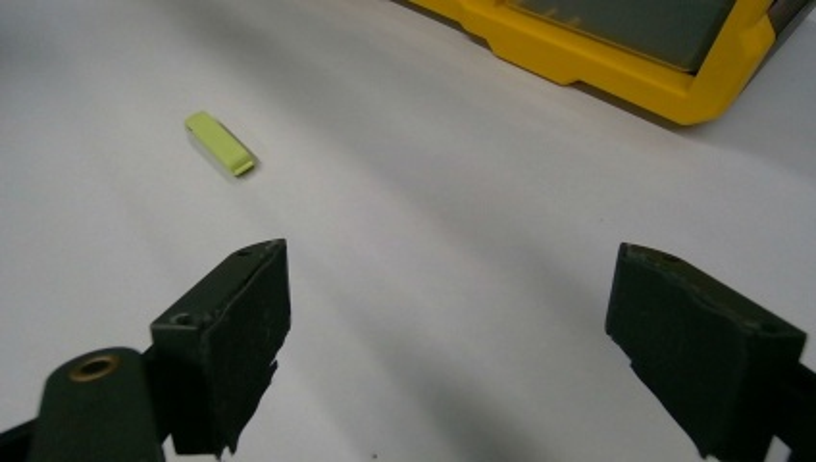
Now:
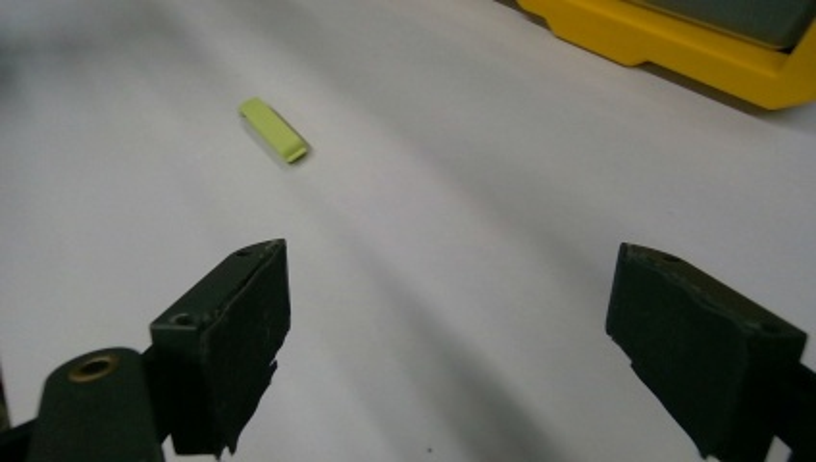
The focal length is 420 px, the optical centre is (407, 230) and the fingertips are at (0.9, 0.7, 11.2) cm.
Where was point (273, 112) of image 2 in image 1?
[220, 126]
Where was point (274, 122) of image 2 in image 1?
[221, 135]
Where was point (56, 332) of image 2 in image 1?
out of view
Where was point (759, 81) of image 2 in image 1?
[672, 100]
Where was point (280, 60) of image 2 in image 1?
[228, 75]
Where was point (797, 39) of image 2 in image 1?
[701, 63]
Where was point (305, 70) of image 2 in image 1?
[254, 85]
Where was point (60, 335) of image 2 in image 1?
out of view
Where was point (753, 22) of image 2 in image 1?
[664, 47]
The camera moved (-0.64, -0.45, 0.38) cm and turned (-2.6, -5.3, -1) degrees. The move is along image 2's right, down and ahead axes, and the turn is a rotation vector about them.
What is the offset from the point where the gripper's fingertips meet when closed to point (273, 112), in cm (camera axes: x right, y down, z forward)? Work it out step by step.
Match in image 1: (220, 126)
Lens distortion: small
Corrected for the turn = (220, 126) rotated by (2.6, 5.3, 1) degrees = (265, 107)
Parallax in x = 265 - 273 = -8 px, too small to triangulate
Estimated depth: about 23.7 cm
Right of the camera = (x - centre x) * depth / focal length = (273 - 407) * 23.7 / 420 = -7.6 cm
Down from the camera = (y - centre y) * depth / focal length = (112 - 230) * 23.7 / 420 = -6.7 cm
Offset = (right, down, depth) - fingertips = (-7.6, -6.7, 23.7) - (0.9, 0.7, 11.2) = (-8.5, -7.4, 12.5) cm
Would the fingertips close on that exact spot? no
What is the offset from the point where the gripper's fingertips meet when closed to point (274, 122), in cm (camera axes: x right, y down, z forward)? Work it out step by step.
Match in image 1: (221, 135)
Lens distortion: small
Corrected for the turn = (221, 135) rotated by (2.6, 5.3, 1) degrees = (266, 116)
Parallax in x = 266 - 274 = -8 px, too small to triangulate
Estimated depth: about 23.3 cm
Right of the camera = (x - centre x) * depth / focal length = (274 - 407) * 23.3 / 420 = -7.4 cm
Down from the camera = (y - centre y) * depth / focal length = (122 - 230) * 23.3 / 420 = -6.0 cm
Offset = (right, down, depth) - fingertips = (-7.4, -6.0, 23.3) - (0.9, 0.7, 11.2) = (-8.3, -6.7, 12.1) cm
Would the fingertips close on that exact spot? no
